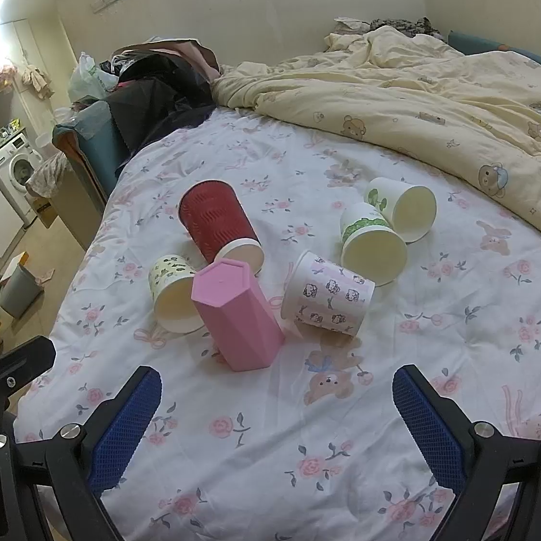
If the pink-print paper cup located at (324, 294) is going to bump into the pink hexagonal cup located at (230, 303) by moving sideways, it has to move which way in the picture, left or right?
Left.
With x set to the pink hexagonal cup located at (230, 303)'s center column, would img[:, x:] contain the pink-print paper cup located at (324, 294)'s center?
Yes.
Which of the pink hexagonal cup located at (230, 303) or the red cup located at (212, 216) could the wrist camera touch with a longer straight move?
The red cup.
